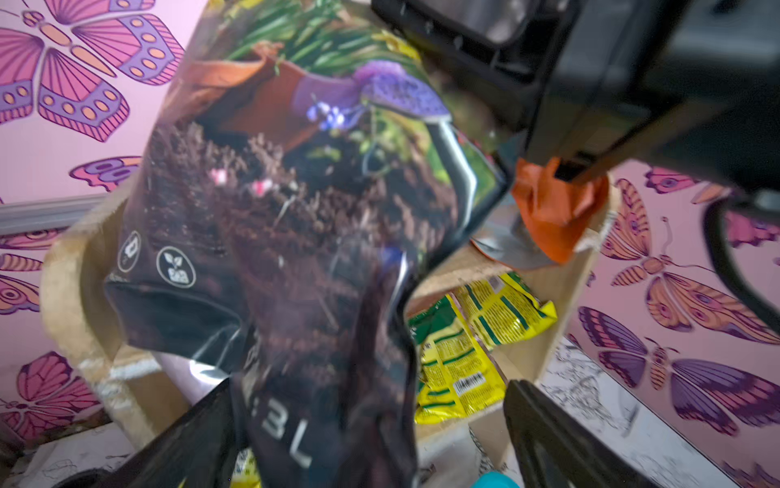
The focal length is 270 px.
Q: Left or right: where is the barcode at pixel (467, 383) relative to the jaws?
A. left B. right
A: B. right
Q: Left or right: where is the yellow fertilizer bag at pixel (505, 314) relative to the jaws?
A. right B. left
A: A. right
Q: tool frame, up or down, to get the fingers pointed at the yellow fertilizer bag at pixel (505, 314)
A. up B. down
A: B. down
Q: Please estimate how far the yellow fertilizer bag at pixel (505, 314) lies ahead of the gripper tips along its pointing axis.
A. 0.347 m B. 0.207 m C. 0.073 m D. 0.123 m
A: B. 0.207 m
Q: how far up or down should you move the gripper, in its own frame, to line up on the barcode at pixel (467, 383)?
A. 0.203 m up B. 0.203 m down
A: B. 0.203 m down
